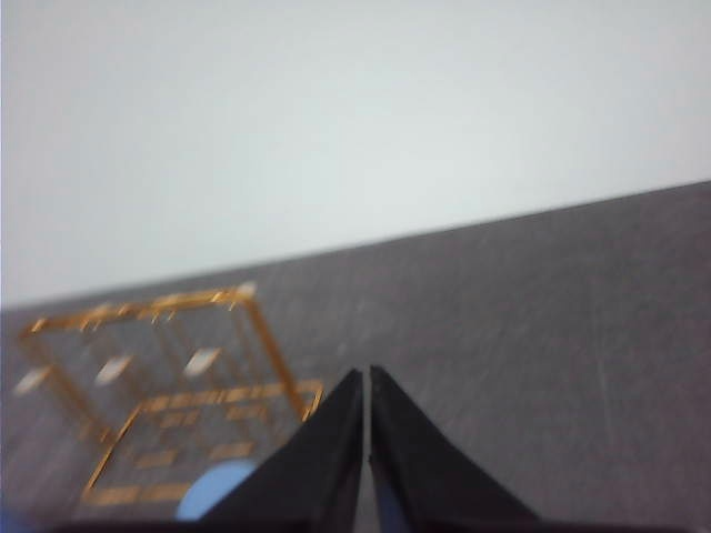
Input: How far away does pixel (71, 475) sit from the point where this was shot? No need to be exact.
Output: roughly 525 millimetres
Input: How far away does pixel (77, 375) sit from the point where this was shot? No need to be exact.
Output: roughly 695 millimetres
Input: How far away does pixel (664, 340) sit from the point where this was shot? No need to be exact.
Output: roughly 484 millimetres
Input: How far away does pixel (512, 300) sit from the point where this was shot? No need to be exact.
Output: roughly 595 millimetres
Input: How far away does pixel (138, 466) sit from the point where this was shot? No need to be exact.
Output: roughly 512 millimetres
